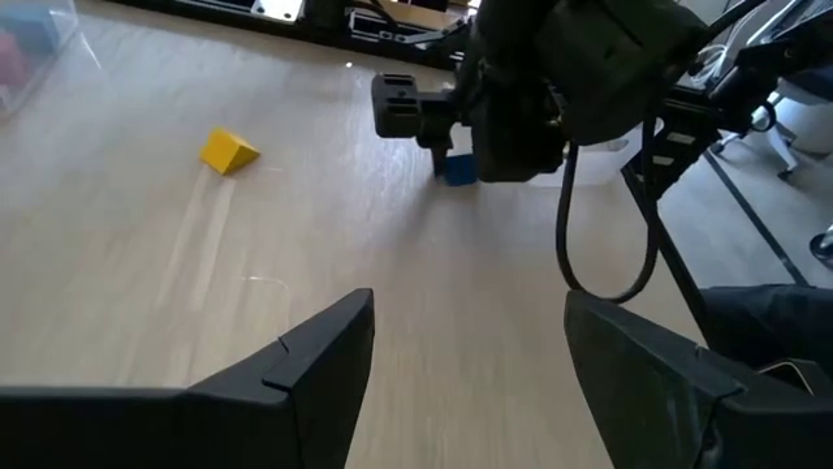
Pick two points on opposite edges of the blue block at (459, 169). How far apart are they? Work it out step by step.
True size ≈ 3.0 cm
Opposite edges: (458, 155), (461, 186)
Size in pixels = √((461 − 458)² + (186 − 155)²) = 31 px
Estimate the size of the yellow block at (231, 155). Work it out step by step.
True size ≈ 3.5 cm
Opposite edges: (209, 139), (243, 165)
Size in pixels = √((243 − 209)² + (165 − 139)²) = 43 px
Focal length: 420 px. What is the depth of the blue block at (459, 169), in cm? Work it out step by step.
Depth = focal length × true size ÷ size in pixels = 420 × 3.0 ÷ 31 = 40.6 cm
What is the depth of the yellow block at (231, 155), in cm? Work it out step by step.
Depth = focal length × true size ÷ size in pixels = 420 × 3.5 ÷ 43 = 34.2 cm
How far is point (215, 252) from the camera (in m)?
0.301
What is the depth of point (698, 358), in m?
0.068
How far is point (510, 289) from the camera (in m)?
0.344
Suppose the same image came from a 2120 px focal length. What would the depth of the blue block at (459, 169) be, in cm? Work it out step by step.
Depth = focal length × true size ÷ size in pixels = 2120 × 3.0 ÷ 31 = 205.2 cm
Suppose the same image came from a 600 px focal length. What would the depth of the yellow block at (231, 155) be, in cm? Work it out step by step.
Depth = focal length × true size ÷ size in pixels = 600 × 3.5 ÷ 43 = 48.8 cm
